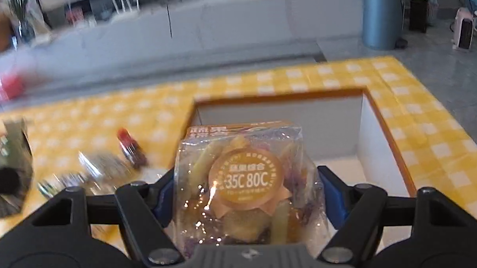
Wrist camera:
**Between the grey bin at x=382, y=20 and the orange round label, which is wider in real life? Return JSON.**
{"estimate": "grey bin"}

**If the robot picked up the orange round label, would it need to carry it left or right to reach the grey bin at x=382, y=20? Return JSON.**
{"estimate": "right"}

**In this wrist-camera image, is the grey bin at x=382, y=20 closer to the camera than the orange round label or farther from it? Return JSON.**
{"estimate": "farther"}

**Vertically in the frame, which direction is the grey bin at x=382, y=20 from the orange round label: down or up? Return JSON.**
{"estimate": "up"}

